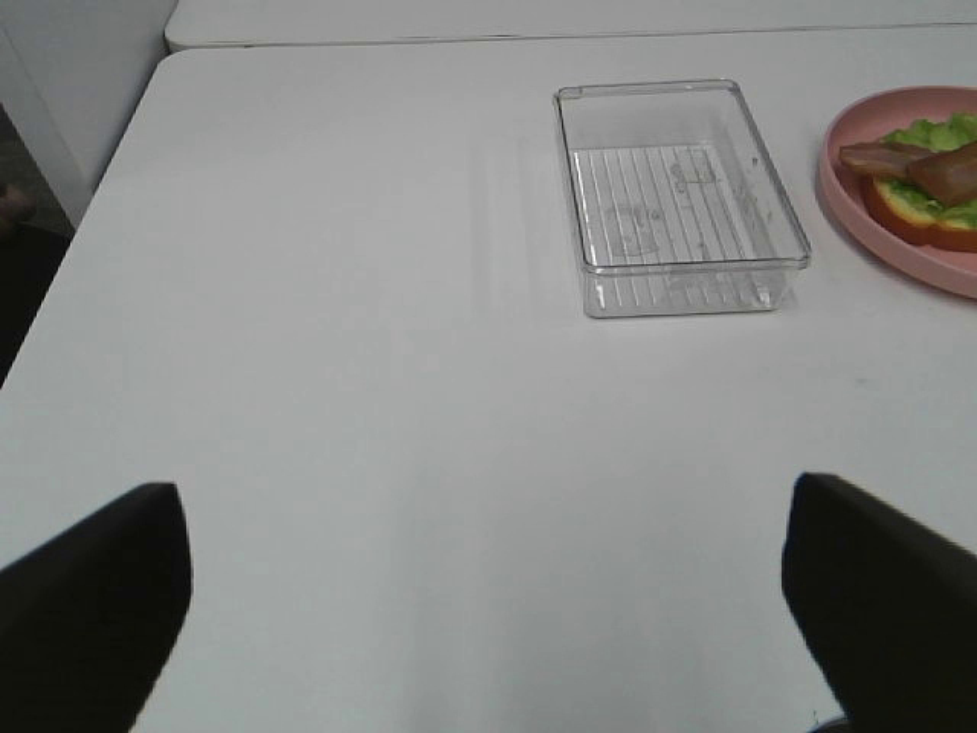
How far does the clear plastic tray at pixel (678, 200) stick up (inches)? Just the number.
1.8
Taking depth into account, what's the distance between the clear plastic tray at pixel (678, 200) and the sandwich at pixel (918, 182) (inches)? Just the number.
6.0
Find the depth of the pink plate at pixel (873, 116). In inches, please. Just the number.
22.7
